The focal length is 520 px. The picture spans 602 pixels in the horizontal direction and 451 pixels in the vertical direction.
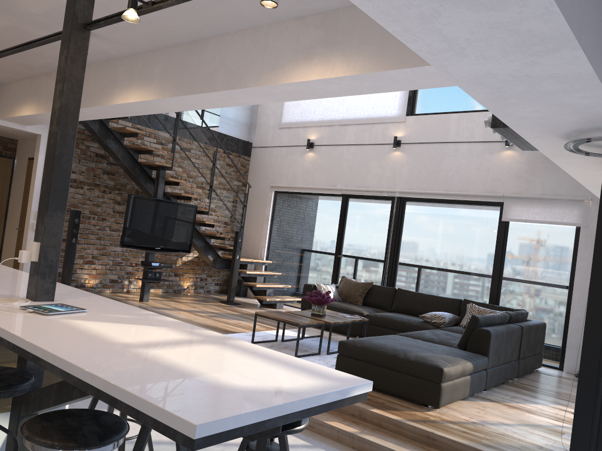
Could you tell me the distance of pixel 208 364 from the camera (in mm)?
1818

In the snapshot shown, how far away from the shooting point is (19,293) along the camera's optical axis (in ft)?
9.08

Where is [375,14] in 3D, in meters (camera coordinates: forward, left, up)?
(1.94, -0.28, 0.82)

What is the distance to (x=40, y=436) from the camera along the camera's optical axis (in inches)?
67.0

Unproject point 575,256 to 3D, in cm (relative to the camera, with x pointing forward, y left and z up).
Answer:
(645, -339, -29)

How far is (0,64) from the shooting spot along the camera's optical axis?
5684mm

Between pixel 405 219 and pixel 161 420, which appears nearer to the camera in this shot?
pixel 161 420

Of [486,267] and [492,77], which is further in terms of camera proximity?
[486,267]

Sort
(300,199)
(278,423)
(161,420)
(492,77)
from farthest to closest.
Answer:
(300,199)
(492,77)
(278,423)
(161,420)

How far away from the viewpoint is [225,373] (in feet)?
5.68

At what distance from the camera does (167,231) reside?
7.65 meters

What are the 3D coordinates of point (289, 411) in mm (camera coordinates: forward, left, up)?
(1522, 33, -521)

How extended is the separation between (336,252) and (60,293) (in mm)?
6060

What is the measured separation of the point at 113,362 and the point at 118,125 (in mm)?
6897

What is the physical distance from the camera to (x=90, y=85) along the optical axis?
518 centimetres

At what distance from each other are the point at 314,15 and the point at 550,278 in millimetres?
4892

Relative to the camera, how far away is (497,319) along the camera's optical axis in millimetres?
5251

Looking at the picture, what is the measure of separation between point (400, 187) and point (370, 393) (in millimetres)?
4341

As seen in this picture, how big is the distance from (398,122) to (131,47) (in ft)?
15.3

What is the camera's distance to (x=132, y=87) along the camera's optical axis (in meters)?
4.70

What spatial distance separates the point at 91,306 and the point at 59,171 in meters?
0.71

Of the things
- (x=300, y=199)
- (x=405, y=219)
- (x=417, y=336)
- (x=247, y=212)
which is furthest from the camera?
(x=247, y=212)
